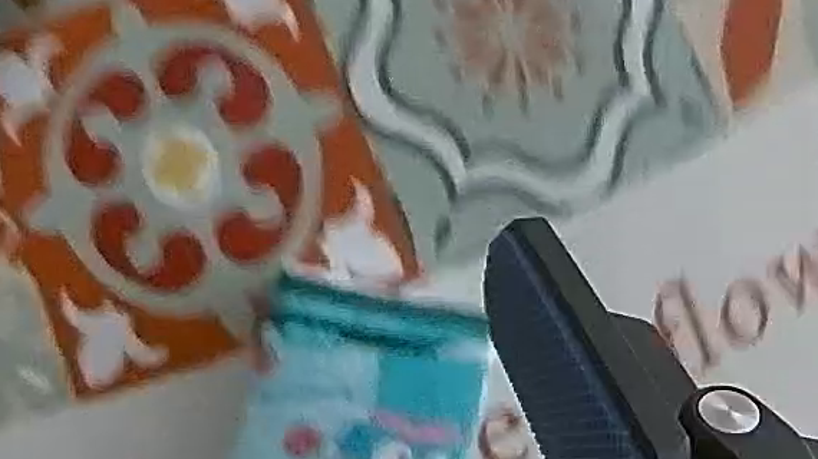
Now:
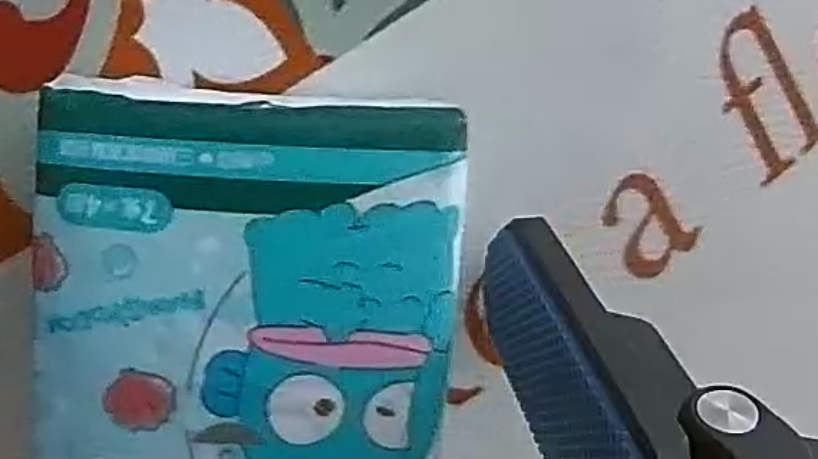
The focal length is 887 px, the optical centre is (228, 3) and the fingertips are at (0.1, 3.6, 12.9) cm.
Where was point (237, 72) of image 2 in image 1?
[374, 273]
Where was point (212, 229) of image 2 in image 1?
[361, 354]
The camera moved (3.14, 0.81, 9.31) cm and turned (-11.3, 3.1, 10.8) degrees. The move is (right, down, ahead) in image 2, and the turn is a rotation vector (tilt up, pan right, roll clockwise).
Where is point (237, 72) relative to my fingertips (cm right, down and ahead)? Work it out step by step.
In image 1: (374, 273)
Lens distortion: too large to triangulate
Depth: about 12.9 cm
Right of the camera = (x - centre x) * depth / focal length = (237 - 228) * 12.9 / 887 = 0.1 cm
Down from the camera = (y - centre y) * depth / focal length = (72 - 3) * 12.9 / 887 = 1.0 cm
Offset = (right, down, depth) - fingertips = (0.1, 1.0, 12.9) - (0.1, 3.6, 12.9) = (0.0, -2.6, 0.0) cm
Would closing now pinch that exact spot? no
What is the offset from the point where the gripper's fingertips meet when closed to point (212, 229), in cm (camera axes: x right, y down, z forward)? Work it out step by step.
In image 1: (361, 354)
Lens distortion: too large to triangulate
Depth: about 9.9 cm
Right of the camera = (x - centre x) * depth / focal length = (212 - 228) * 9.9 / 887 = -0.2 cm
Down from the camera = (y - centre y) * depth / focal length = (229 - 3) * 9.9 / 887 = 2.5 cm
Offset = (right, down, depth) - fingertips = (-0.2, 2.5, 9.9) - (0.1, 3.6, 12.9) = (-0.3, -1.1, -3.0) cm
Would closing now pinch that exact spot? maybe
